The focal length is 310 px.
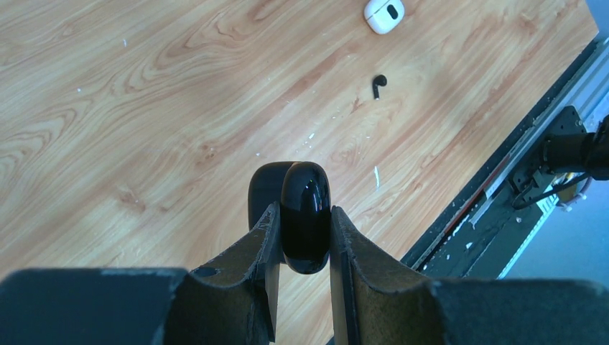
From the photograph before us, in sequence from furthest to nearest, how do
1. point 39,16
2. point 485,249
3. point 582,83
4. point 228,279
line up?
point 582,83 → point 485,249 → point 39,16 → point 228,279

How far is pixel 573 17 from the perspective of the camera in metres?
0.554

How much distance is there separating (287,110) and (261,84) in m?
0.042

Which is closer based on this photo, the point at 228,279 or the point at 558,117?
the point at 228,279

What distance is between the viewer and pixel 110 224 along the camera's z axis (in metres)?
0.309

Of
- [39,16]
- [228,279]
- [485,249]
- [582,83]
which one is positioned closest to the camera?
[228,279]

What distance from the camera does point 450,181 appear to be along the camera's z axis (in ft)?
1.509

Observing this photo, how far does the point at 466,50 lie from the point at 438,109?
0.108m

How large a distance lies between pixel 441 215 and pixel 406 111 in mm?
162

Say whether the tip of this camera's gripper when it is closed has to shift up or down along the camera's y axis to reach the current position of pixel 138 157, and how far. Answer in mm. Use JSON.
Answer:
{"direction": "up", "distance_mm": 36}

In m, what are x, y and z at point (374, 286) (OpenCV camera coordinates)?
(0.013, 0.022, 0.061)

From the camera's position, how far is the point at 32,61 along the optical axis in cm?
28.5

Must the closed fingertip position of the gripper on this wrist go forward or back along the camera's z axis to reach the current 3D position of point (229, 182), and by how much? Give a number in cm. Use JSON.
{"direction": "forward", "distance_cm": 20.0}

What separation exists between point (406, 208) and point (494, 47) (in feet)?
0.984

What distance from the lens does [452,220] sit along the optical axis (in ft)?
1.522

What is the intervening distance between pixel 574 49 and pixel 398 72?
0.393 m

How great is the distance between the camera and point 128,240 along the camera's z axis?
0.315 meters

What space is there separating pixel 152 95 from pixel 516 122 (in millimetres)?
538

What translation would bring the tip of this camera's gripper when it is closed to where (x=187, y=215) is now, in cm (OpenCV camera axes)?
(-13.0, 2.6, 18.5)

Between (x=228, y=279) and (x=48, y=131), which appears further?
(x=48, y=131)

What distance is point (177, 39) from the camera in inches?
12.91

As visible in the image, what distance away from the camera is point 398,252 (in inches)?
16.87

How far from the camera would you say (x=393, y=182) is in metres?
0.424

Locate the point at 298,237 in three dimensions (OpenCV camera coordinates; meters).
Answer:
(-0.005, 0.027, 0.135)

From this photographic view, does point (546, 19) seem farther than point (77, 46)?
Yes

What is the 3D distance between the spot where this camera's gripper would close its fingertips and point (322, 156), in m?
0.242

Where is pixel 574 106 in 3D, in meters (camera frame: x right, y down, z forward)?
(0.470, -0.122, 0.546)
